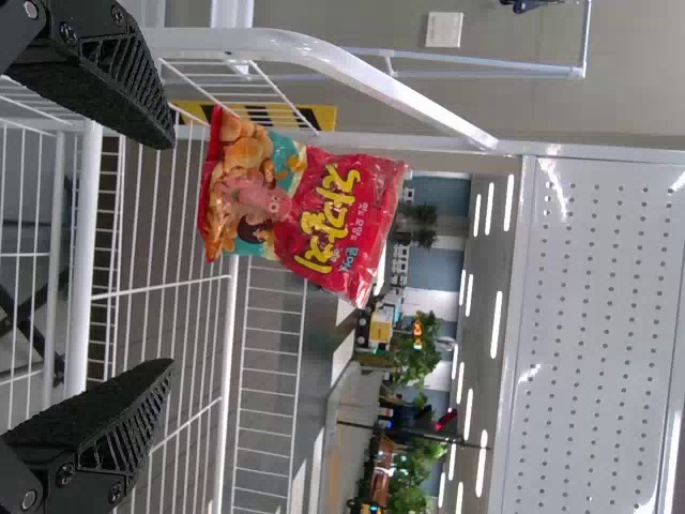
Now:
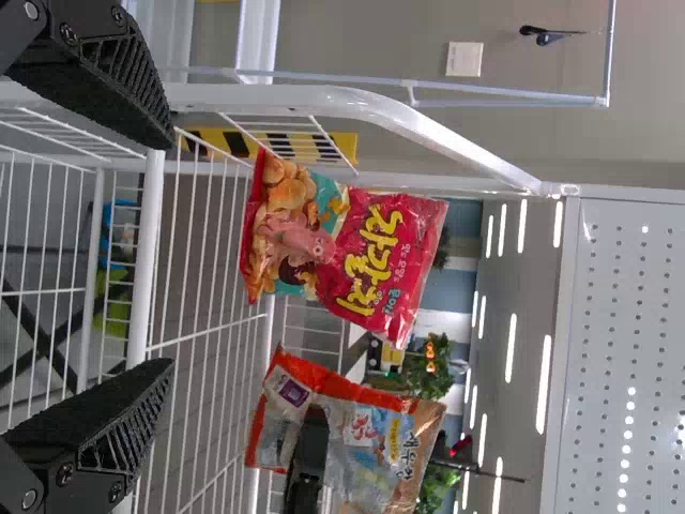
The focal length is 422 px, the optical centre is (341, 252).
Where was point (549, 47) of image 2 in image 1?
[527, 16]
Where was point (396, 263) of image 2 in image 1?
[353, 222]
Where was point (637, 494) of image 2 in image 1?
[584, 440]
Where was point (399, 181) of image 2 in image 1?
[359, 141]
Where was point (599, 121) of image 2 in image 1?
[578, 93]
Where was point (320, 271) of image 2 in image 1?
[277, 229]
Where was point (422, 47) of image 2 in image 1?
[402, 18]
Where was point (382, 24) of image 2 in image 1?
out of view
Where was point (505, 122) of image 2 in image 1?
[485, 94]
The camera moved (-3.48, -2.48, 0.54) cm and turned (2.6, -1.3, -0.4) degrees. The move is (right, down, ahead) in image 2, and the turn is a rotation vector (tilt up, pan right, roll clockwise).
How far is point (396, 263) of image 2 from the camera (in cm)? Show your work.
In image 1: (353, 222)
Lens distortion: small
Corrected for the turn = (353, 222) rotated by (-2.6, 1.3, 0.4) degrees = (363, 241)
Parallax in x = 363 - 396 = -33 px
Pixels from centre = 363 - 341 = 22 px
Depth = (focal length * move right - pixels from centre * move ahead) / parallax = (422 * (-3.48) - 22 * 0.54) / (-33) = (-1468.56 - 11.88) / (-33) = -1480.44 / (-33) = 44.9 cm
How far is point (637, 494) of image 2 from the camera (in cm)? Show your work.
In image 1: (584, 440)
Lens distortion: small
Corrected for the turn = (584, 440) rotated by (-2.6, 1.3, 0.4) degrees = (601, 468)
Parallax in x = 601 - 637 = -36 px
Pixels from centre = 601 - 341 = 260 px
Depth = (focal length * move right - pixels from centre * move ahead) / parallax = (422 * (-3.48) - 260 * 0.54) / (-36) = (-1468.56 - 140.4) / (-36) = -1608.96 / (-36) = 44.7 cm
